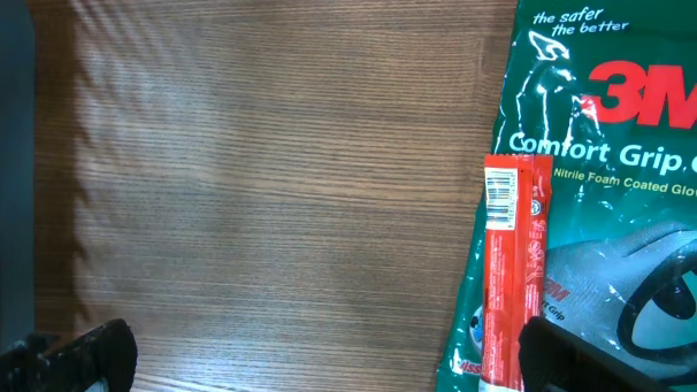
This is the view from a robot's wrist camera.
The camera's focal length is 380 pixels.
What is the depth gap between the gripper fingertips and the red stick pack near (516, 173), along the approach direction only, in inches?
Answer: about 4.3 in
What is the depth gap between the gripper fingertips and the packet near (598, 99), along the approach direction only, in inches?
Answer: about 4.5 in
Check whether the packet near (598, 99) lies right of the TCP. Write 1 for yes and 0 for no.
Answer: 1
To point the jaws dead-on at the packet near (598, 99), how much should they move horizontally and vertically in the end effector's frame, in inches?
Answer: right: 5.2 in, then up: 1.6 in
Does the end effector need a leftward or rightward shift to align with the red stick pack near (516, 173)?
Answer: right
